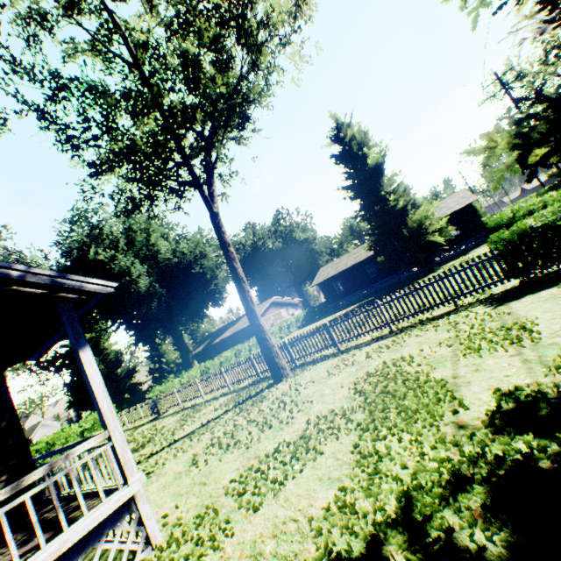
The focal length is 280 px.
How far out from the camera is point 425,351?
7.39m

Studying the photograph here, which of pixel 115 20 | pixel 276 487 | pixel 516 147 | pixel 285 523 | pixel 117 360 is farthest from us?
pixel 117 360

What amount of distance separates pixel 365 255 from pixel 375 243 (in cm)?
353

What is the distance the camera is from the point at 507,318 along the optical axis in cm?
691

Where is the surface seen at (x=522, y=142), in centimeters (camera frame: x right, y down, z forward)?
(350, -199, 405)

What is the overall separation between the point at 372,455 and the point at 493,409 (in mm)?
1809

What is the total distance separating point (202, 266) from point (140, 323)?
16075mm

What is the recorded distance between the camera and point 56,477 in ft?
13.6

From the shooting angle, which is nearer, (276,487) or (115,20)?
(276,487)

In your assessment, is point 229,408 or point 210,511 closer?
point 210,511

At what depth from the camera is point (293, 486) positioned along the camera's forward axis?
175 inches

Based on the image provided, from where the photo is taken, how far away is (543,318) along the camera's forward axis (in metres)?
5.98

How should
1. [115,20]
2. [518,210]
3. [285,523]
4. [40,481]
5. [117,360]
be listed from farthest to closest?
[117,360]
[518,210]
[115,20]
[40,481]
[285,523]

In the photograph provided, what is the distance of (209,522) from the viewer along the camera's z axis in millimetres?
4500

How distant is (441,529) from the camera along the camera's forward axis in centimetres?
261

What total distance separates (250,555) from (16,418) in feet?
25.9

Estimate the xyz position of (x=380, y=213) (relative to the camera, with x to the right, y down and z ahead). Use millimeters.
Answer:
(10365, -6925, 28969)

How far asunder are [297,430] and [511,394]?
420 cm

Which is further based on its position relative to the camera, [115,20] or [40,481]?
[115,20]

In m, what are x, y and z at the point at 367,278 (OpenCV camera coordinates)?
(11.37, -0.29, 36.56)

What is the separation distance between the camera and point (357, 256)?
3791cm

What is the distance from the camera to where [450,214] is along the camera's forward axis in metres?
31.1

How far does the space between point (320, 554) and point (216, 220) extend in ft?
40.7
